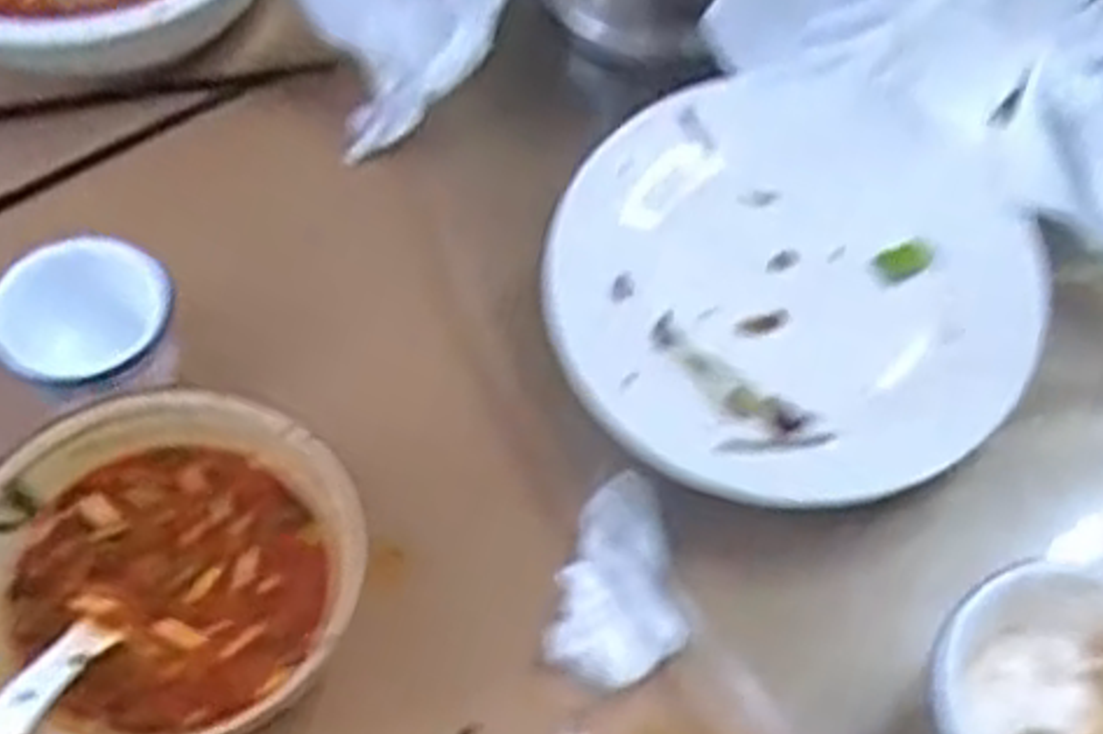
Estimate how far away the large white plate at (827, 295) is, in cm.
64.9
